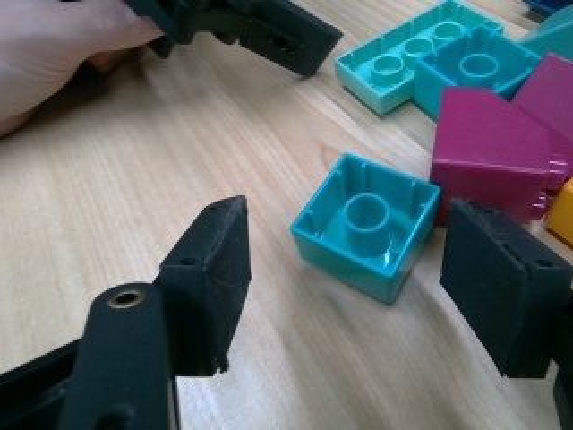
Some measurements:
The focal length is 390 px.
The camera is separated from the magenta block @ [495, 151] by 10 centimetres.
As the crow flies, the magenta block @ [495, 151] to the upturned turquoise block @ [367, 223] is 4 centimetres.
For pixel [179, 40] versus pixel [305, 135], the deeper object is pixel [305, 135].
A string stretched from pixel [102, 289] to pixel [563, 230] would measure 15 centimetres.
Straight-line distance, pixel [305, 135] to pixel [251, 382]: 10 centimetres.
